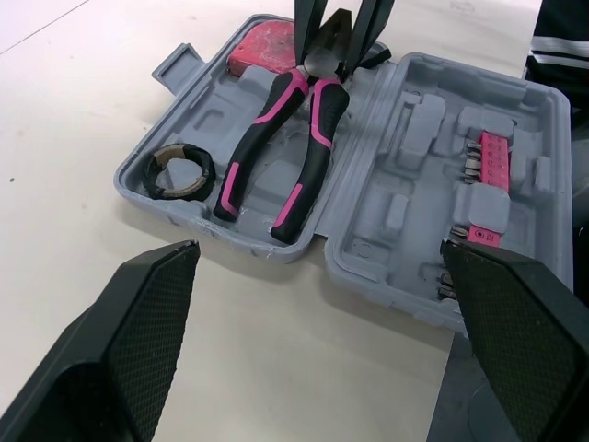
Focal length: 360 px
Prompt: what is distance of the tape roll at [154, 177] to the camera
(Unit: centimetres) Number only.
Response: 21.3

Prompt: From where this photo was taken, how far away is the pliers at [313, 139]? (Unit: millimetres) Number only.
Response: 207

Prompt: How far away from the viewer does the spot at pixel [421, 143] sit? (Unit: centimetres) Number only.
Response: 22.3

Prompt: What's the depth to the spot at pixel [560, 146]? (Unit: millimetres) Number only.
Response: 223

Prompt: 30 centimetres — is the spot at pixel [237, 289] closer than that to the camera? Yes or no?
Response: yes

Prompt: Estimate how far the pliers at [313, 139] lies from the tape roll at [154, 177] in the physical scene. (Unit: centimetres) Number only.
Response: 9.6

